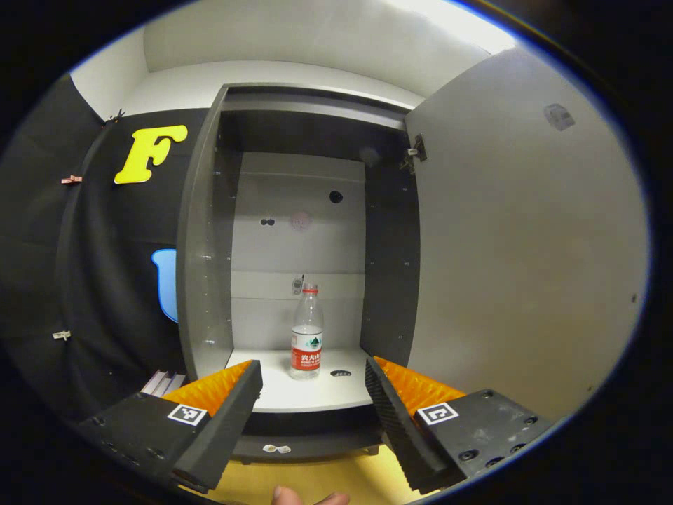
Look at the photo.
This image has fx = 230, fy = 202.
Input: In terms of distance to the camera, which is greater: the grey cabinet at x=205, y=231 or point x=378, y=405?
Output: grey cabinet at x=205, y=231
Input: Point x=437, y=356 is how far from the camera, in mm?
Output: 287
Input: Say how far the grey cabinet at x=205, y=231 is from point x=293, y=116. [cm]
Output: 28.2
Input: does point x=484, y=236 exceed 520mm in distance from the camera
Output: No
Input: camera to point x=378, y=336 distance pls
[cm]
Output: 49.3
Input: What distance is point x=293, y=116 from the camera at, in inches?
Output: 13.2
